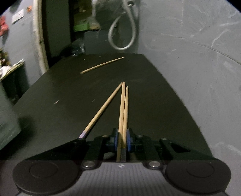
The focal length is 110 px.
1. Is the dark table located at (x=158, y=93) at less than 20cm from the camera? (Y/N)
N.
